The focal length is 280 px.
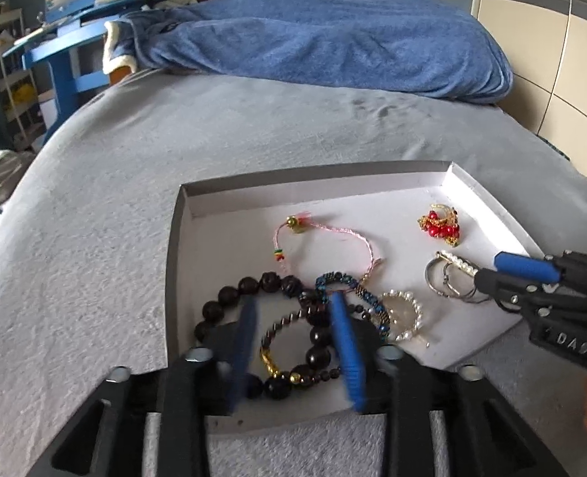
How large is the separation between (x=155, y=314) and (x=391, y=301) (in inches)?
6.33

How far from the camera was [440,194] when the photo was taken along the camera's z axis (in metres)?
0.282

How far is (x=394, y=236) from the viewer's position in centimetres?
23.1

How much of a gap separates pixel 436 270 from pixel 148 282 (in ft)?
0.738

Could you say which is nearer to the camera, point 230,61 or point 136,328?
point 136,328

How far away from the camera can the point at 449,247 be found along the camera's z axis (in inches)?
8.83

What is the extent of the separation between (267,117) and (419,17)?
79.7 centimetres

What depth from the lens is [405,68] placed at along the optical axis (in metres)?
0.679

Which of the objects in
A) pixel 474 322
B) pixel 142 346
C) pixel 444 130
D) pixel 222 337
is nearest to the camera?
pixel 222 337

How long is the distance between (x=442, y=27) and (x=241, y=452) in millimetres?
1114

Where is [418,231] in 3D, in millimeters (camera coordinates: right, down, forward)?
(115, -6, 236)

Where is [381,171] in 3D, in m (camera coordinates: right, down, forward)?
(0.088, -0.066, 0.259)

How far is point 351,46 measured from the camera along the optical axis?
65.9 centimetres

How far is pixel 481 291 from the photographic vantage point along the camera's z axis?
0.161m

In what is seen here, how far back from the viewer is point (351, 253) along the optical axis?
0.215 m

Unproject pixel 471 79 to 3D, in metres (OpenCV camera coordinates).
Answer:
(0.562, -0.501, 0.631)

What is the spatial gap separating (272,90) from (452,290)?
21.70 inches

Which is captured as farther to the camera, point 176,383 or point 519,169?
point 519,169

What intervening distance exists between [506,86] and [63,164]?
119.6 centimetres

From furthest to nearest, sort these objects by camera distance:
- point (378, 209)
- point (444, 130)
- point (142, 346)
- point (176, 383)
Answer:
point (444, 130)
point (378, 209)
point (142, 346)
point (176, 383)

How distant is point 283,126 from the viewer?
393 mm

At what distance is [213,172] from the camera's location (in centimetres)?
29.6

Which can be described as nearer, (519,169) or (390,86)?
(519,169)
